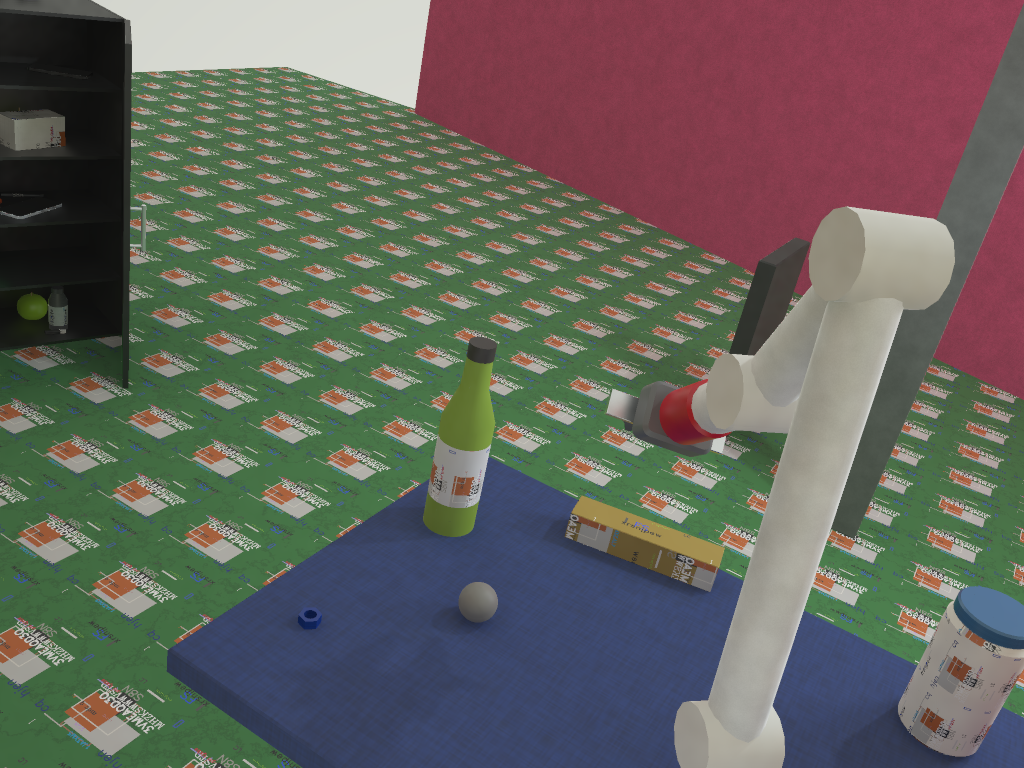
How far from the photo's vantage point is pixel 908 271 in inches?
22.25

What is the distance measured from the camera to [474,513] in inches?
42.39

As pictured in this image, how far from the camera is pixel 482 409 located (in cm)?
101.2

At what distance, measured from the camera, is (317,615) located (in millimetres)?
903

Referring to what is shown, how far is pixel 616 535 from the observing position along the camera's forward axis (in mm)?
1087

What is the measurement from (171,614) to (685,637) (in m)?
1.122

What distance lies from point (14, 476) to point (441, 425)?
4.623ft

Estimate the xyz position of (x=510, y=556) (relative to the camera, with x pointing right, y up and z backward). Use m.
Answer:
(-0.002, -0.194, -1.060)

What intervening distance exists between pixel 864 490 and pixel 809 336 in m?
1.912

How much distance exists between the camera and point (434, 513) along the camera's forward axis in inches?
41.92

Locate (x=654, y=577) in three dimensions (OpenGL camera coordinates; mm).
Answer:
(163, -221, -1077)

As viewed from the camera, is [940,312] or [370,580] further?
[940,312]

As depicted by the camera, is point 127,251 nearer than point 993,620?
No

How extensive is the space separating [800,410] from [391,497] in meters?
1.681

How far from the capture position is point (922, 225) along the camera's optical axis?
574 millimetres

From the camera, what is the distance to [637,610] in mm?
1018

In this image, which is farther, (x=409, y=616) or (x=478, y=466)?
(x=478, y=466)
